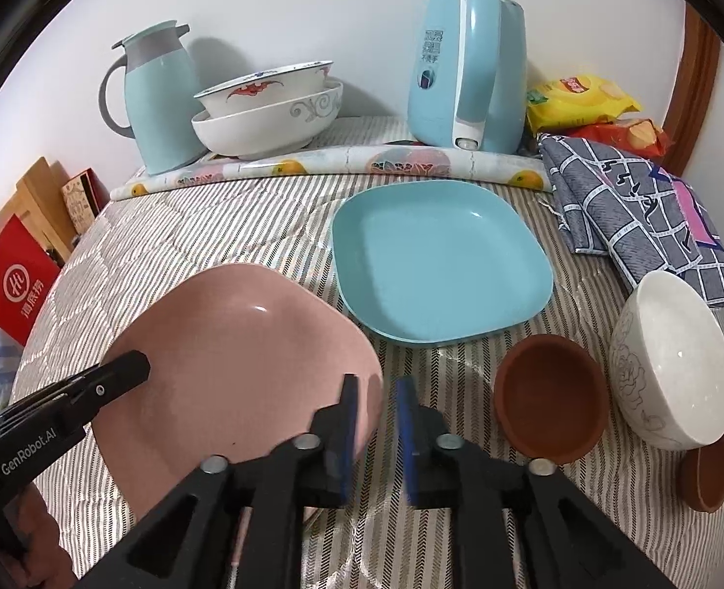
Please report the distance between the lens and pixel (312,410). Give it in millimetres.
144 mm
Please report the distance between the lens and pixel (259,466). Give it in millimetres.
68 mm
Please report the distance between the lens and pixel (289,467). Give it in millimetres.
64 mm
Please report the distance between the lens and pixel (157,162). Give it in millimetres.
343 mm
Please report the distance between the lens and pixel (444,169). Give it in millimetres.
270 mm
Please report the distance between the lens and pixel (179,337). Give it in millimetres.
163 mm
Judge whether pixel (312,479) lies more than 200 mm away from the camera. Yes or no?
No
